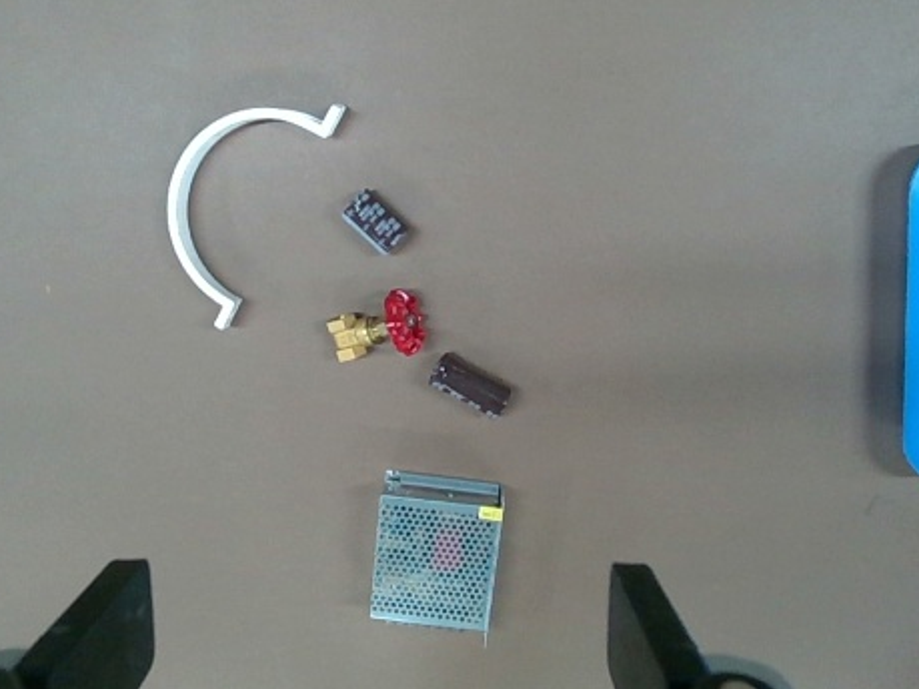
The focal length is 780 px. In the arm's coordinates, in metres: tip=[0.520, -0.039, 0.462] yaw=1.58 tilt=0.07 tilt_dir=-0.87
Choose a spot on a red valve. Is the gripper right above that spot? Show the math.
Red valve: at (407, 323)
Going straight down, the gripper lands at: (447, 313)
Gap right in the picture ~ -0.029 m
Gap up in the picture ~ -0.002 m
Picture right, in the arm's axes = (cos(yaw), sin(yaw)) = (cos(1.58), sin(1.58)) = (-0.009, 1.000)
Picture up, in the arm's axes = (-sin(yaw), cos(yaw)) = (-1.000, -0.009)
Move = gap right * picture right + gap up * picture up = -0.029 * (-0.009, 1.000) + (-0.002) * (-1.000, -0.009) = (0.002, -0.029) m
Target = tip + move = (0.520, -0.039) + (0.002, -0.029) = (0.522, -0.068) m
Length of the move = sqrt(0.002**2 + (-0.029)**2) = 0.029 m
Lined up (within 0.02 m)? 0.029 >= 0.02, so no
